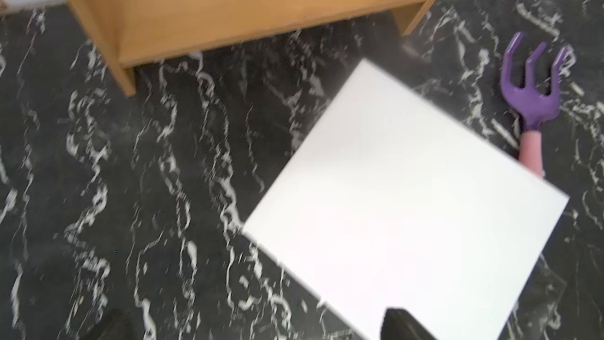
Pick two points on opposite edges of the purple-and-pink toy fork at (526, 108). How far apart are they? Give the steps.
Real size ~ 14.2 cm
Edges: (519, 161), (536, 47)
Size in the image = sqrt((536 - 519)**2 + (161 - 47)**2) = 115 px
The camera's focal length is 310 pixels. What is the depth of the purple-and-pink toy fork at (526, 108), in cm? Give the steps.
Distance from the camera = focal length * real size / size in the image = 310 * 14.2 / 115 = 38.3 cm
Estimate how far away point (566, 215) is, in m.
0.35
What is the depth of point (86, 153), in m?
0.38
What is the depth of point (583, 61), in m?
0.39
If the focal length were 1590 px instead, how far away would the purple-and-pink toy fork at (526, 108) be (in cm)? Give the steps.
Distance from the camera = focal length * real size / size in the image = 1590 * 14.2 / 115 = 196.3 cm
